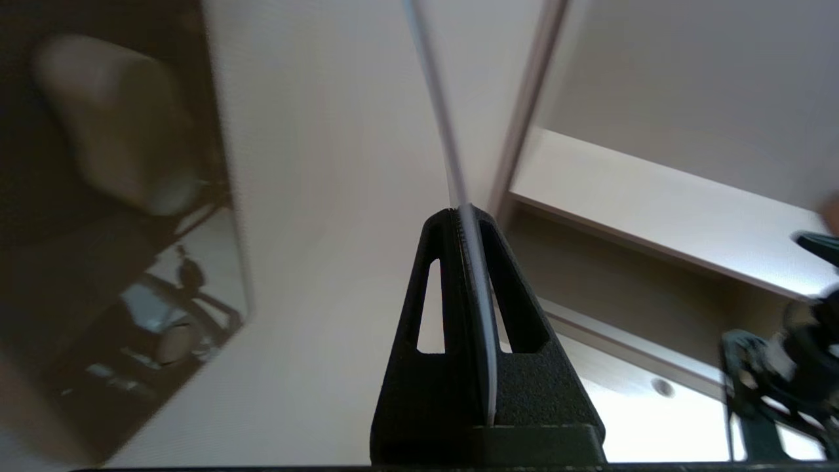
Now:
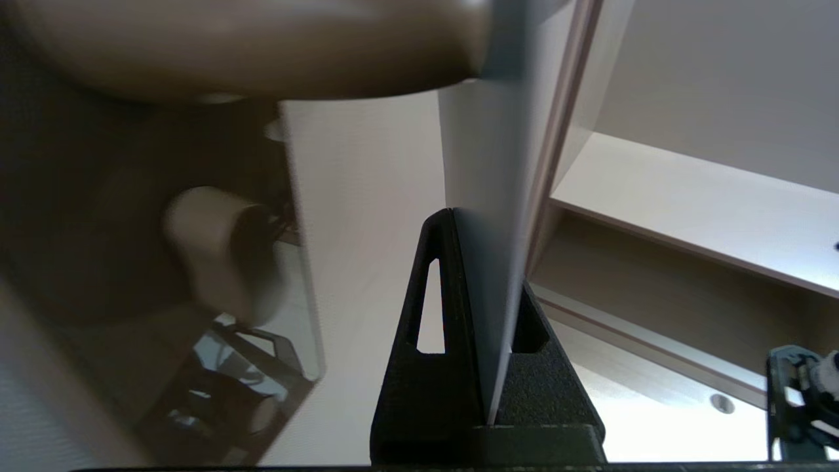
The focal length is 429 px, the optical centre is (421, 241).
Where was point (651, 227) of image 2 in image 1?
[604, 222]
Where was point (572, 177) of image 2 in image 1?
[532, 172]
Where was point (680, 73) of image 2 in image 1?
[628, 79]
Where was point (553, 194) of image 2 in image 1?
[513, 188]
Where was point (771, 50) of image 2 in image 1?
[707, 62]
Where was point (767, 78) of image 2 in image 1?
[703, 88]
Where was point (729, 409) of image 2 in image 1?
[669, 393]
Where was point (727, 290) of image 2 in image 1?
[665, 283]
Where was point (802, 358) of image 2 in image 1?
[750, 341]
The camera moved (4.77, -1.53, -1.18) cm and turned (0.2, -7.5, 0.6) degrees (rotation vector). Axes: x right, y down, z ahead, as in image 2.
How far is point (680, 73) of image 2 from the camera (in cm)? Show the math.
In image 1: (628, 79)
Lens distortion: small
Corrected for the turn = (628, 79) rotated by (-0.2, 7.5, -0.6) degrees = (700, 66)
Disparity in x = 700 - 680 = 20 px
Pixels from centre = 700 - 421 = 279 px
Depth = (focal length · move right - pixels from centre · move ahead) / disparity = (429 · 4.77 - 279 · (-1.18)) / 20 = (2046.33 - (-329.22)) / 20 = 2375.55 / 20 = 118.8 cm
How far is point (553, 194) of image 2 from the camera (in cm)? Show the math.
In image 1: (513, 188)
Lens distortion: small
Corrected for the turn = (513, 188) rotated by (-0.2, 7.5, -0.6) degrees = (573, 186)
Disparity in x = 573 - 553 = 20 px
Pixels from centre = 573 - 421 = 152 px
Depth = (focal length · move right - pixels from centre · move ahead) / disparity = (429 · 4.77 - 152 · (-1.18)) / 20 = (2046.33 - (-179.36)) / 20 = 2225.69 / 20 = 111.3 cm
